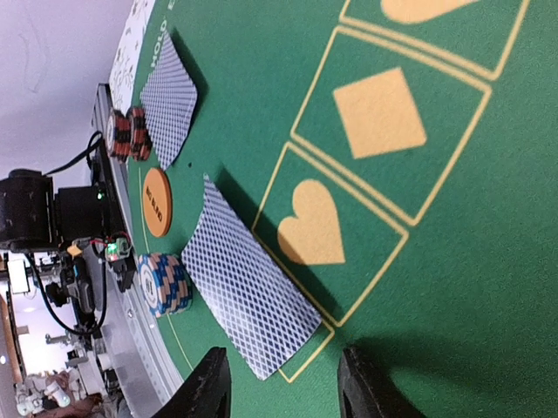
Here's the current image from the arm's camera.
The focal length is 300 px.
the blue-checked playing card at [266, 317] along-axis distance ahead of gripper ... 2.4 cm
